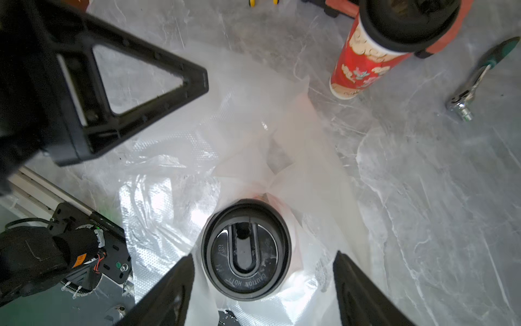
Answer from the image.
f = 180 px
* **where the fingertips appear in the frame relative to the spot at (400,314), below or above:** above
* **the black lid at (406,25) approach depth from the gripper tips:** 14 centimeters
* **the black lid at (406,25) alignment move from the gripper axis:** right 13 centimeters, then up 12 centimeters
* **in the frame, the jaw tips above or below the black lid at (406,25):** below
